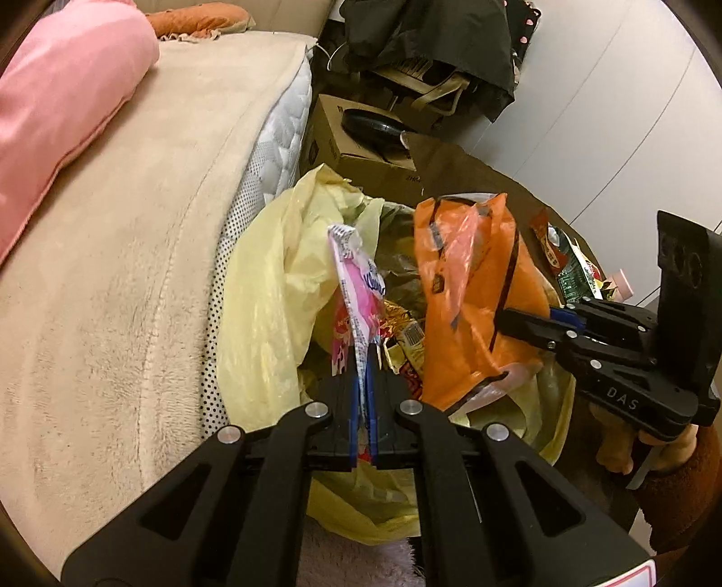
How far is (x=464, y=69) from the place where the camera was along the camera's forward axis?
2.154 feet

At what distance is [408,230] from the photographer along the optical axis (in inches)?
8.99

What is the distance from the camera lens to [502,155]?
3.579ft

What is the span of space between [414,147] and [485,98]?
0.85 meters

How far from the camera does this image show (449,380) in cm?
12.9

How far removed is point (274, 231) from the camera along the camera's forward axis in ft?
0.39

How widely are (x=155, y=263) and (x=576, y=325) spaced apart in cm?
23.9

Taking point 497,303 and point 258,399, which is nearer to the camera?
point 258,399

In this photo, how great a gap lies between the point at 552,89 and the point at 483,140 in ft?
1.71

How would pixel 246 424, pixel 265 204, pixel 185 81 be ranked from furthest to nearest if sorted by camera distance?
1. pixel 185 81
2. pixel 265 204
3. pixel 246 424

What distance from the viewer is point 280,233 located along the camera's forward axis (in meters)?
0.12

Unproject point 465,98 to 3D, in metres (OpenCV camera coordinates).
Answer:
(0.430, -0.755, 0.849)

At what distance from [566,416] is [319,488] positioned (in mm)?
167

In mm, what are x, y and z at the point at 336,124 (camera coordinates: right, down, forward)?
(-60, -470, 698)

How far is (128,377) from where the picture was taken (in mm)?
78

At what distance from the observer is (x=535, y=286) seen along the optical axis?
5.51 inches

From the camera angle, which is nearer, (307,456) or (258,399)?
(307,456)

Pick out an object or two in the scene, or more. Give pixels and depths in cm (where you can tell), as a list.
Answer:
- bed (113,271)
- yellow trash bag (271,280): 10.5 cm
- crumpled orange plastic bag (469,289): 13.5 cm
- cardboard box (357,149): 64.9 cm
